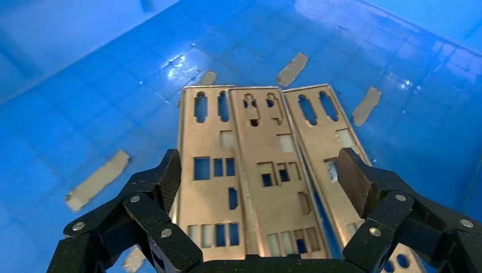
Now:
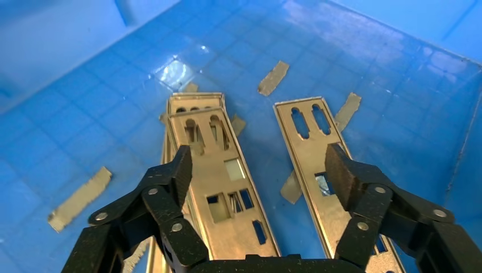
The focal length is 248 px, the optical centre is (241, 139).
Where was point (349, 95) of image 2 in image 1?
[369, 89]
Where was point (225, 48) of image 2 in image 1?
[244, 37]
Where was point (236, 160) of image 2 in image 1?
moved
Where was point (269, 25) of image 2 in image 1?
[288, 17]
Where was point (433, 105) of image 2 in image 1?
[455, 103]
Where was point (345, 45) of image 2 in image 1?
[365, 40]
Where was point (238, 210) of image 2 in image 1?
moved
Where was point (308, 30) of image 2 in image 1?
[327, 23]
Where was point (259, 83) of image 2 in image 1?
[278, 74]
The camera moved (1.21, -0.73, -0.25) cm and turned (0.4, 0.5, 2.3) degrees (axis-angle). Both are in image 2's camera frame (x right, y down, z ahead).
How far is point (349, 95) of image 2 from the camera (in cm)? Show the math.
In image 1: (369, 89)
Lens distortion: small
Corrected for the turn = (369, 89) rotated by (-0.4, -0.5, -2.3) degrees = (364, 86)
Disparity in x = 364 - 349 = 15 px
Pixels from centre = 364 - 241 = 123 px
Depth = (focal length · move right - pixels from centre · move ahead) / disparity = (248 · 1.21 - 123 · (-0.25)) / 15 = (300.08 - (-30.75)) / 15 = 330.83 / 15 = 22.1 cm
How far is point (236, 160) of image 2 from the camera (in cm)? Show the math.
In image 1: it moved, so can't triangulate
Depth ≈ 18.0 cm
